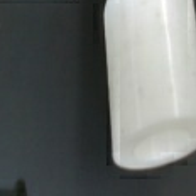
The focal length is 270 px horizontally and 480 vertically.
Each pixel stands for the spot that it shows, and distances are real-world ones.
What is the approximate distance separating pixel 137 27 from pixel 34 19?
7.2 centimetres

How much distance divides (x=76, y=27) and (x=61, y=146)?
0.124 feet

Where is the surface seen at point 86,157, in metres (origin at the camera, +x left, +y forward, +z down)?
(0.006, 0.143, 0.018)

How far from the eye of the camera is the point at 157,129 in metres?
0.102

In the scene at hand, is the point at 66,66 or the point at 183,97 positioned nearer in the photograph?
the point at 183,97

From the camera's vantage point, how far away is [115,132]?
0.111m

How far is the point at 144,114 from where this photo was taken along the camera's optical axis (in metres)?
0.100

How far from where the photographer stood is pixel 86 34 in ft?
0.494

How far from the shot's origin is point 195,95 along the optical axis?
10.0 centimetres

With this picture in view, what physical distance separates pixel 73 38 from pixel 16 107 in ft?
0.122

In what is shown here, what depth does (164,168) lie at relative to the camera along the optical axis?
138 mm

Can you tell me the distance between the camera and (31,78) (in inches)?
5.95

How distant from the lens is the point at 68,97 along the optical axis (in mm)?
148

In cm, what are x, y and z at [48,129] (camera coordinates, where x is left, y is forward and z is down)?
(2.6, 14.7, 0.9)

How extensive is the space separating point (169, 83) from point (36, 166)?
3.09 inches

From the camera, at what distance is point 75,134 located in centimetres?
14.5

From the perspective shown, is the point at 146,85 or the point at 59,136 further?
the point at 59,136

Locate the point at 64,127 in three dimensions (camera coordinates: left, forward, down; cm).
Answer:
(1.8, 14.6, 0.9)

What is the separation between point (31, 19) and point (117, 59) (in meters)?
0.066

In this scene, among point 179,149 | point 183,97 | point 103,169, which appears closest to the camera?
point 183,97

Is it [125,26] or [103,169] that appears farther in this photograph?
[103,169]

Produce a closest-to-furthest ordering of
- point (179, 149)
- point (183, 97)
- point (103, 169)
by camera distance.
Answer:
1. point (183, 97)
2. point (179, 149)
3. point (103, 169)

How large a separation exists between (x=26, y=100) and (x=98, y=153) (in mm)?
43
